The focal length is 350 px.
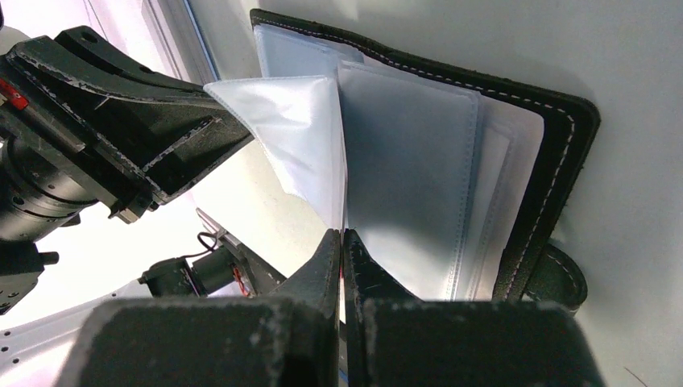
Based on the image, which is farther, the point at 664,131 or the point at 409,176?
the point at 409,176

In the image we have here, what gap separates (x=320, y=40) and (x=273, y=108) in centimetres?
3.2

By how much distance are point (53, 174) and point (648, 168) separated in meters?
0.258

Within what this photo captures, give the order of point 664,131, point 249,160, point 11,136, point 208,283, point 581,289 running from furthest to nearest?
point 208,283 → point 249,160 → point 11,136 → point 581,289 → point 664,131

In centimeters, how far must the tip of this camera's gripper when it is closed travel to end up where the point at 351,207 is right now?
1.4

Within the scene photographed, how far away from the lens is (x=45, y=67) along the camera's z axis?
0.162 meters

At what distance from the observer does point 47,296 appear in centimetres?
72.2

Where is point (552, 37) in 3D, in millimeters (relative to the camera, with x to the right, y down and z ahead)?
(43, -33, 71)

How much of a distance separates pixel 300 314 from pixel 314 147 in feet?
0.345

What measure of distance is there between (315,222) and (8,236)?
0.656ft

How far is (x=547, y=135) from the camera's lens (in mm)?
77

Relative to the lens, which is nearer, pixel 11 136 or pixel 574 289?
pixel 574 289

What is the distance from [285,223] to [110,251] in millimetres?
690

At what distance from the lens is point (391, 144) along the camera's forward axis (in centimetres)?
11.8

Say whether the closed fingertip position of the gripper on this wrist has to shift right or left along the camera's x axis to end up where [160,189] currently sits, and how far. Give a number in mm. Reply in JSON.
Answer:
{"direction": "left", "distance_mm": 105}

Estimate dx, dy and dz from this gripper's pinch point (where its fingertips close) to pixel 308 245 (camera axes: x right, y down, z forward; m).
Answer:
(-0.027, 0.021, 0.112)

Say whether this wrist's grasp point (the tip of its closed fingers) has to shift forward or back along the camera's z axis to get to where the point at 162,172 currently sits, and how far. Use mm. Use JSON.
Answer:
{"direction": "forward", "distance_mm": 51}

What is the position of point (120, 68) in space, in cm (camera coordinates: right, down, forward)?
(-12.6, -7.1, 19.2)

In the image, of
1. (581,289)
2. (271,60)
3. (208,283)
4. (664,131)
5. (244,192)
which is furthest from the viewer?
(208,283)

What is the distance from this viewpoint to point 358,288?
0.274 ft

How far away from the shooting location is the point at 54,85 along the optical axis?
0.170m

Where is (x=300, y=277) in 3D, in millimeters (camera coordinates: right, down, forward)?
(-12, 22, 91)

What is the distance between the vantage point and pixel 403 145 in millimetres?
112

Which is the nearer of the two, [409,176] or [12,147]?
[409,176]

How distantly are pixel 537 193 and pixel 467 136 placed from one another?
0.022 m

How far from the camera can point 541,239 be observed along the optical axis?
87 mm

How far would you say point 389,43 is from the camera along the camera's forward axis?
109mm
